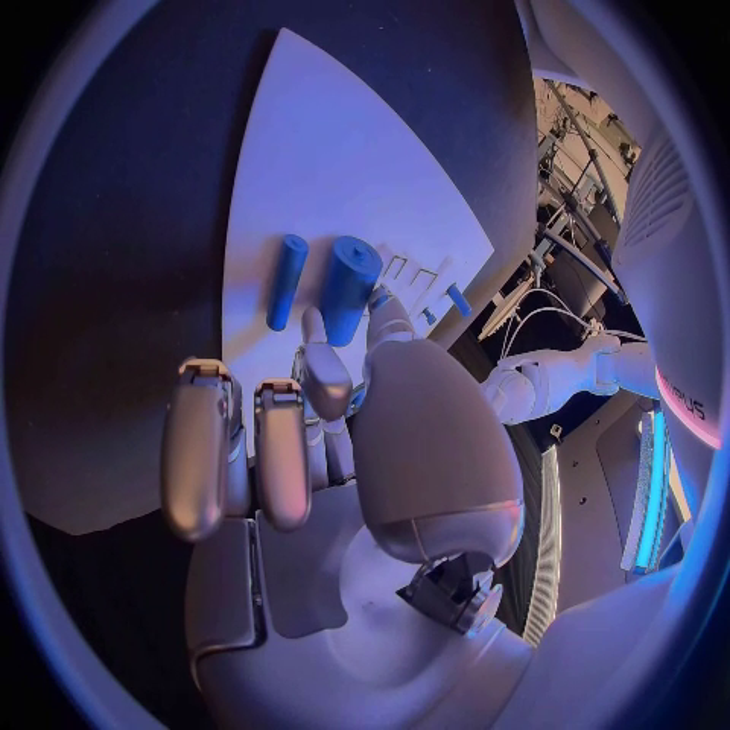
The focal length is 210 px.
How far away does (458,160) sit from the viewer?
11.9 cm

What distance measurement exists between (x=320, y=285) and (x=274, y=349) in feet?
0.188

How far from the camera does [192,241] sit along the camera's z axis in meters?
0.070

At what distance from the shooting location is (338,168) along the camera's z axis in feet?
0.283

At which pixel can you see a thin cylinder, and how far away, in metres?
[286, 280], 0.104 metres

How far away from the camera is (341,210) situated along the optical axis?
10.7 centimetres

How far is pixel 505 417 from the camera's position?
34.1 cm

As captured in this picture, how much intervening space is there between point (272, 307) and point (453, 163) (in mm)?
159

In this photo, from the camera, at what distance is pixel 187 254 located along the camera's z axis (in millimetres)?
73

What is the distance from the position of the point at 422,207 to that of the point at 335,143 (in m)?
0.088

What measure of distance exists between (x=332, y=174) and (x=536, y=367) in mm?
459

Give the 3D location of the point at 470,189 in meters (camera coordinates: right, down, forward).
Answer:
(0.107, -0.135, 0.152)

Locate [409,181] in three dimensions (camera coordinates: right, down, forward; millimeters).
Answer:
(34, -98, 114)

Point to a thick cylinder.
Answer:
(352, 288)

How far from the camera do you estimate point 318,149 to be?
75 mm

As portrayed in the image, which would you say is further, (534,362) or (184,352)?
(534,362)

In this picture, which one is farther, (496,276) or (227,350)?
(496,276)

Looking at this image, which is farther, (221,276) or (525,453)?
(525,453)

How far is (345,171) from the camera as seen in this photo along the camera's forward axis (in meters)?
0.089
